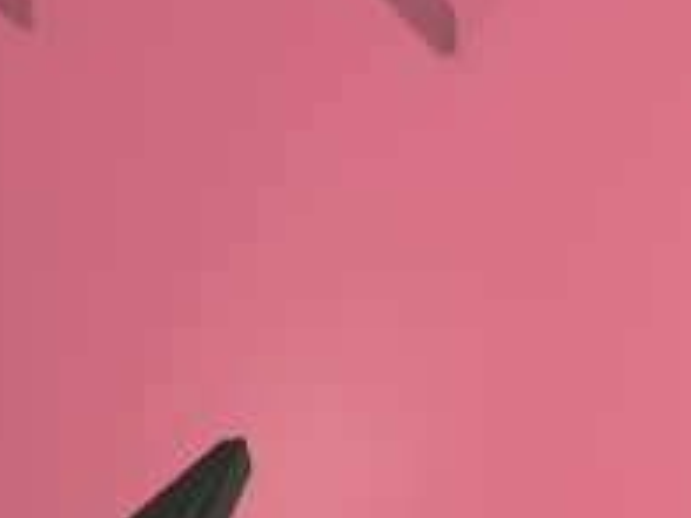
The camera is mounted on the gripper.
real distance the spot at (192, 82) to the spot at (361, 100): 4 centimetres
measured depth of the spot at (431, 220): 18 centimetres
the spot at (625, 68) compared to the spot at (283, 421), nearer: the spot at (625, 68)
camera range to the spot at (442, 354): 20 centimetres
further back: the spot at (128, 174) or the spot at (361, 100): the spot at (128, 174)
